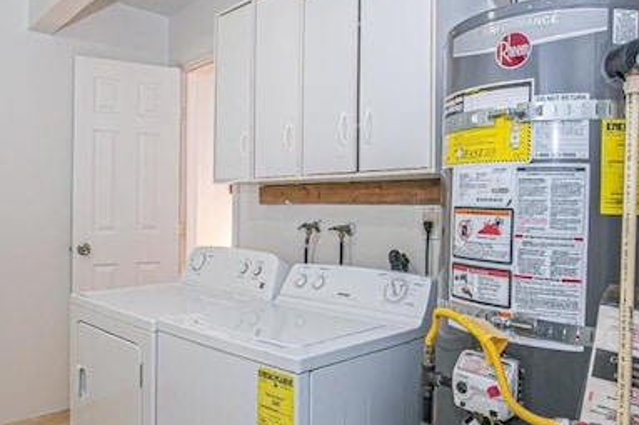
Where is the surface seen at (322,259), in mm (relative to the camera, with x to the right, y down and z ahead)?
(18, 218, 2410)

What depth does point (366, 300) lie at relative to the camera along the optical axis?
1821mm

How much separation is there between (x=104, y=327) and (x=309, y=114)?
1.15 metres

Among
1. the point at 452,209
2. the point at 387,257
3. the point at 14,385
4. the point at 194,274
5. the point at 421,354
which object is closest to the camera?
the point at 452,209

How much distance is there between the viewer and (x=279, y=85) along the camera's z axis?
2.16 metres

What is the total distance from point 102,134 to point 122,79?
385 mm

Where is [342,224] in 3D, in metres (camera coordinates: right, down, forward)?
(0.11, 0.05, 2.31)

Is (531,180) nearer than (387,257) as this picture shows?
Yes

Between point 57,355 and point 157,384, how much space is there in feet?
6.04

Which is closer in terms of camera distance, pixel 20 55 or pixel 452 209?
pixel 452 209

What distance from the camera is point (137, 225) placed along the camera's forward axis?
3.42m

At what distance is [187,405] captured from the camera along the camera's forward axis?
1.62 m

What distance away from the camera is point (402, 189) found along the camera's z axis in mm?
2062

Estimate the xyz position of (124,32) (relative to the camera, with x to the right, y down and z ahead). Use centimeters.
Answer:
(-130, -120, 350)

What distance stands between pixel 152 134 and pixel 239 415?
247cm

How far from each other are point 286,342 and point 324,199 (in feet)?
3.52

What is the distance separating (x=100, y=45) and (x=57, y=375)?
210cm

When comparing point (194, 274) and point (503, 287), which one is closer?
point (503, 287)

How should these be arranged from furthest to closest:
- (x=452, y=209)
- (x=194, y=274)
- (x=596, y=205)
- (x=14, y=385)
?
1. (x=14, y=385)
2. (x=194, y=274)
3. (x=452, y=209)
4. (x=596, y=205)

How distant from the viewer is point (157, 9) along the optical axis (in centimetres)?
354

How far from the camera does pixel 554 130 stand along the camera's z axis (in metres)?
0.99

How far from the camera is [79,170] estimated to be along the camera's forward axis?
3230mm

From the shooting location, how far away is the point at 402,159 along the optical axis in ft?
5.56
